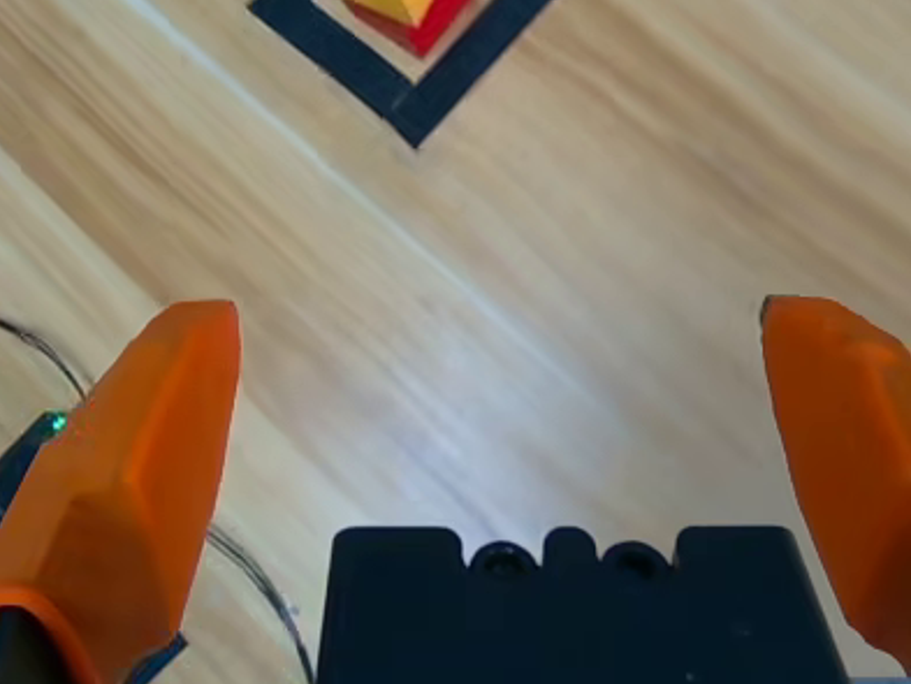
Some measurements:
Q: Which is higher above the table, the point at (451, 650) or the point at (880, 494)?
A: the point at (451, 650)
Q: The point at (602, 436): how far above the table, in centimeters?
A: 0.0 cm
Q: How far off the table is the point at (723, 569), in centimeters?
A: 26.4 cm
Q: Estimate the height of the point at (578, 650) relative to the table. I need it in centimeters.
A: 27.2 cm
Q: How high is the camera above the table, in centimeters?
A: 34.9 cm
